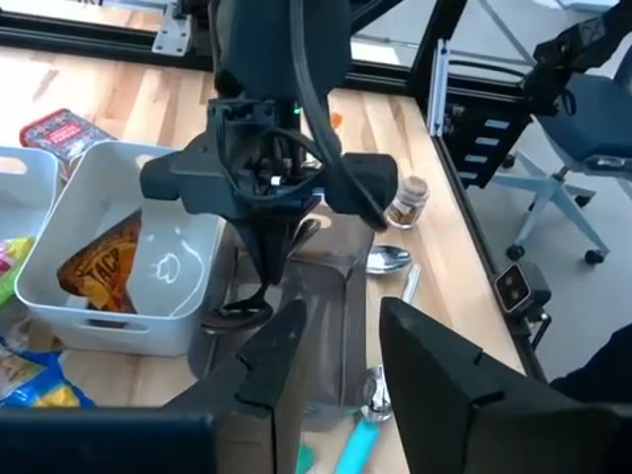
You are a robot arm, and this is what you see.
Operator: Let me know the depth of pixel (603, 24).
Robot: 65.9 cm
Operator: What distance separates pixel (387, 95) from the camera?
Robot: 74.8 cm
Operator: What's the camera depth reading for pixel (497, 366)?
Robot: 7.0 cm
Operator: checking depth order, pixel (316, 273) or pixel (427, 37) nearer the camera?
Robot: pixel (316, 273)
